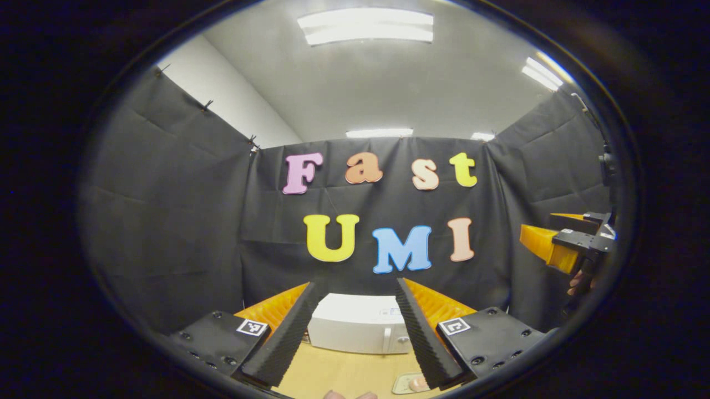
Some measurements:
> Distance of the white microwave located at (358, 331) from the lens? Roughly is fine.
Around 51 centimetres
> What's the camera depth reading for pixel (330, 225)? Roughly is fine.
Around 111 centimetres
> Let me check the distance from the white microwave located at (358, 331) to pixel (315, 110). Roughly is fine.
Around 313 centimetres
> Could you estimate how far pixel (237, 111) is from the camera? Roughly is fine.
Around 157 centimetres
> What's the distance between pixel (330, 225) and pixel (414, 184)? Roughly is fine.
Around 62 centimetres
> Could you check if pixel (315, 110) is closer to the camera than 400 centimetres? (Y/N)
Y
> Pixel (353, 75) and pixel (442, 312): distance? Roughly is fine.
Around 260 centimetres
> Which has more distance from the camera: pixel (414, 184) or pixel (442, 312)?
Pixel (414, 184)
